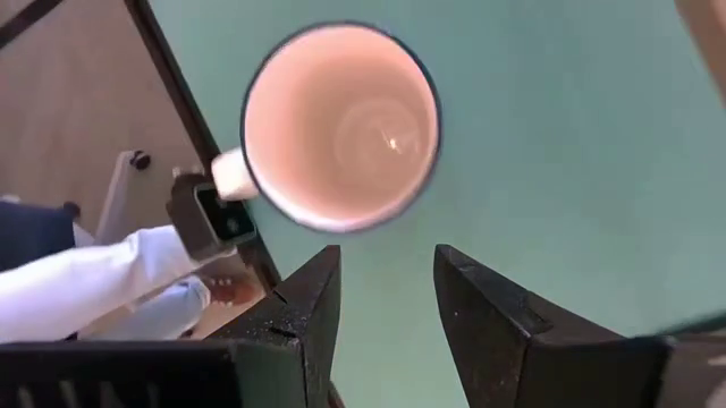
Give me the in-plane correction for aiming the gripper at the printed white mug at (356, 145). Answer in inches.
0.5 left, then 0.2 up
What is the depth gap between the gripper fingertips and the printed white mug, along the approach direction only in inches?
5.7
